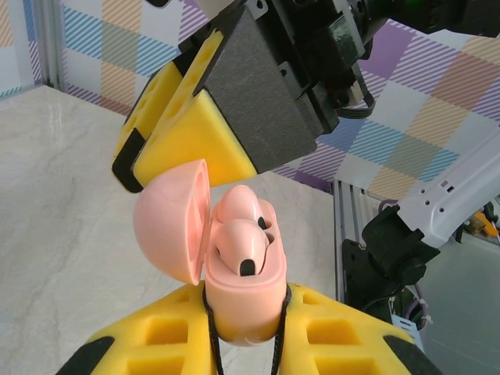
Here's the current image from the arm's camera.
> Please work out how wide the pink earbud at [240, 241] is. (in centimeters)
1.3 cm.
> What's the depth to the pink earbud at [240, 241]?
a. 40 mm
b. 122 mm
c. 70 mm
c. 70 mm
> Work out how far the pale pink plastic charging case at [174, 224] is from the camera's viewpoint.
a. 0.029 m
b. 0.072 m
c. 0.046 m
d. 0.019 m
b. 0.072 m
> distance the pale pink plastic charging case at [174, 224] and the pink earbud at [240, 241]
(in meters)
0.016 m.
